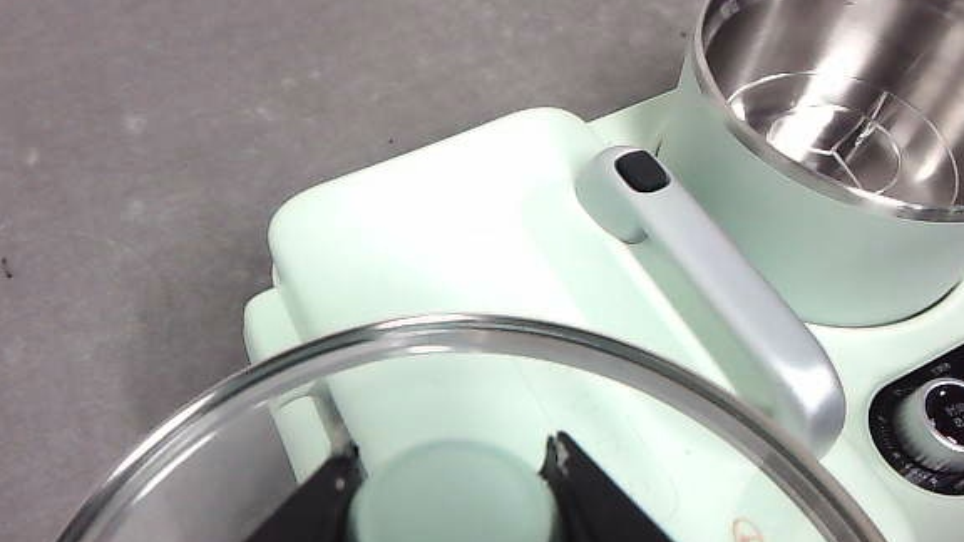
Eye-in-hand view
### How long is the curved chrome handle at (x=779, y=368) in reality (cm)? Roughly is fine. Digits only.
14

